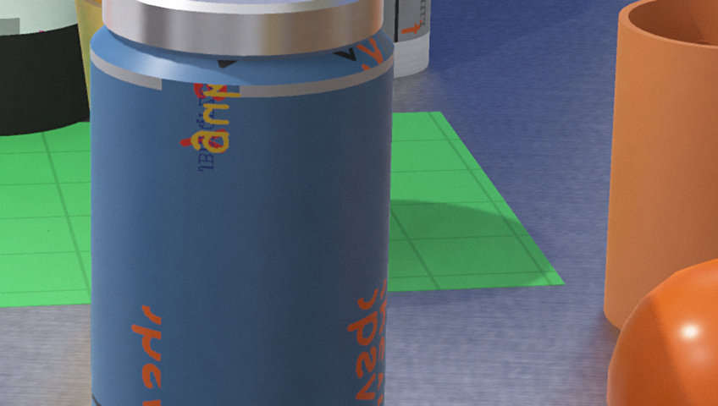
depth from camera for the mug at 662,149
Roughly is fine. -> About 976 mm.
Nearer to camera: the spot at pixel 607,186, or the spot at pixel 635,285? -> The spot at pixel 635,285.
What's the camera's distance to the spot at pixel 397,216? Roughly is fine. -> About 1111 mm.
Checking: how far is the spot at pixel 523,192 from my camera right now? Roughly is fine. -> About 1142 mm.
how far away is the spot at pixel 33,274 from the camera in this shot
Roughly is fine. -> About 1043 mm.
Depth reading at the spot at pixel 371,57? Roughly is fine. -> About 815 mm.
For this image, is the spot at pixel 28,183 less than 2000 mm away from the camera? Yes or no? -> Yes.
